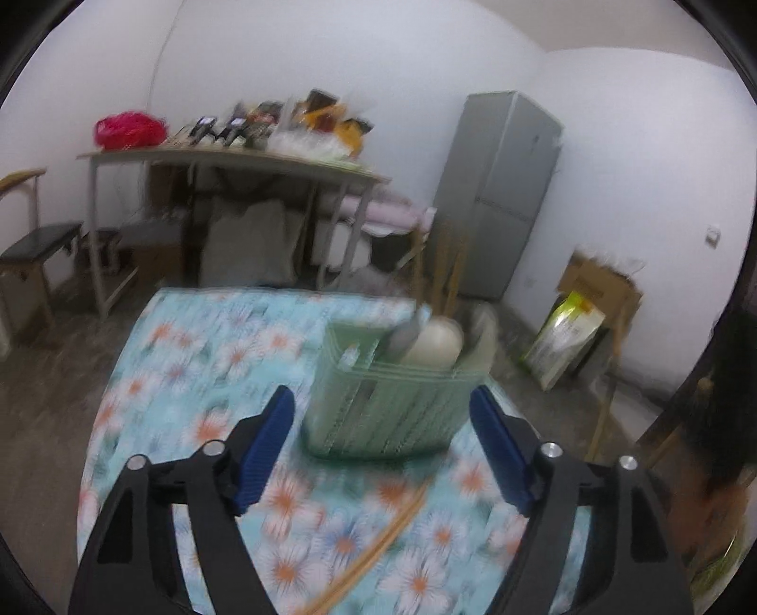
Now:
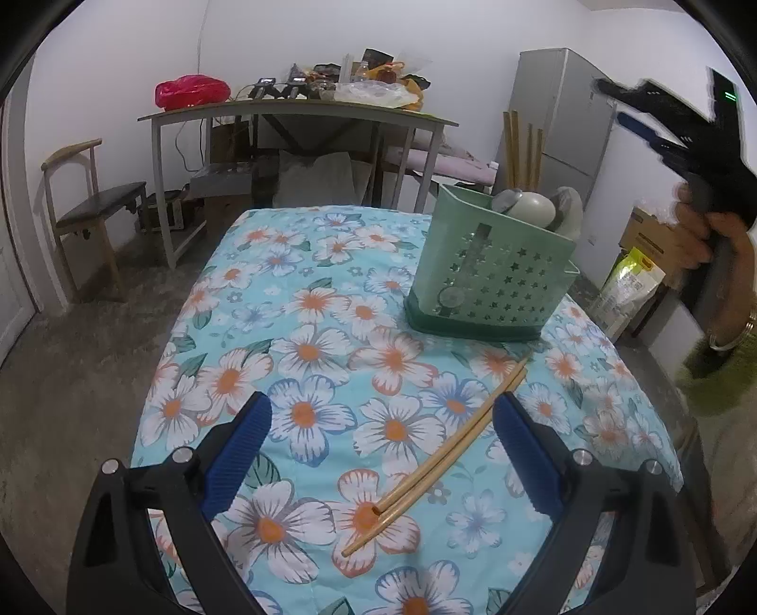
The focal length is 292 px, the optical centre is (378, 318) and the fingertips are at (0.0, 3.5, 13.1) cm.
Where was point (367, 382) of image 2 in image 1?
[257, 528]
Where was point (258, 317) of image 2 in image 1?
[157, 448]
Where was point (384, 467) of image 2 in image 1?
[278, 602]
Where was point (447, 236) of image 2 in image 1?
[326, 391]
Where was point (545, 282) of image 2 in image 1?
[448, 412]
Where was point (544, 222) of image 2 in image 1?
[446, 362]
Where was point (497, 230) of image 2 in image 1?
[383, 386]
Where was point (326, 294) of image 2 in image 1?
[220, 422]
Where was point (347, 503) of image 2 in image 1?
out of view
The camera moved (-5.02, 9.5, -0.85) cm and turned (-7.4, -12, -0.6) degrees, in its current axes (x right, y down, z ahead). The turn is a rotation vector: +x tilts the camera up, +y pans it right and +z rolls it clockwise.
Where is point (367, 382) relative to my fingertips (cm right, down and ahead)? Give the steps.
Match in image 1: (257, 528)
Lens distortion: too large to triangulate
Estimated depth ≈ 22.5 cm
Right of the camera = (x - centre x) × depth / focal length = (367 - 378) × 22.5 / 292 = -0.8 cm
Down from the camera = (y - centre y) × depth / focal length = (382 - 318) × 22.5 / 292 = 4.9 cm
From the fingertips = (right, down, depth) - fingertips = (-0.8, 4.9, 22.5) - (0.0, 3.5, 13.1) = (-0.8, 1.4, 9.4) cm
Between the fingers? no
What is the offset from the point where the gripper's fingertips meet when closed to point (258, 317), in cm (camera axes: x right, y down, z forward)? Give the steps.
Match in image 1: (157, 448)
Lens distortion: too large to triangulate
Estimated depth ≈ 26.2 cm
Right of the camera ≈ -11.5 cm
Down from the camera ≈ -0.2 cm
From the fingertips = (right, down, depth) - fingertips = (-11.5, -0.2, 26.2) - (0.0, 3.5, 13.1) = (-11.5, -3.7, 13.1) cm
Between the fingers? no
